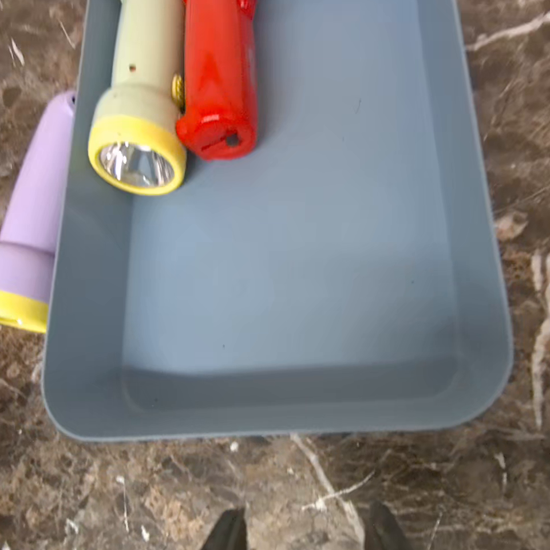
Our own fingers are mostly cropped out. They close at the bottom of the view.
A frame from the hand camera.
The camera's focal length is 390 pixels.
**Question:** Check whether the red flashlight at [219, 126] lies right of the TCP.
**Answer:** no

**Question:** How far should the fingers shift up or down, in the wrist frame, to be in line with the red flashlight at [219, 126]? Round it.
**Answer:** Seen from the wrist camera, the red flashlight at [219, 126] sits off the gripper axis vertically, at 8 centimetres up.

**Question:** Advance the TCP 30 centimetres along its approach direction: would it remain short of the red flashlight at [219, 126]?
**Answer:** no

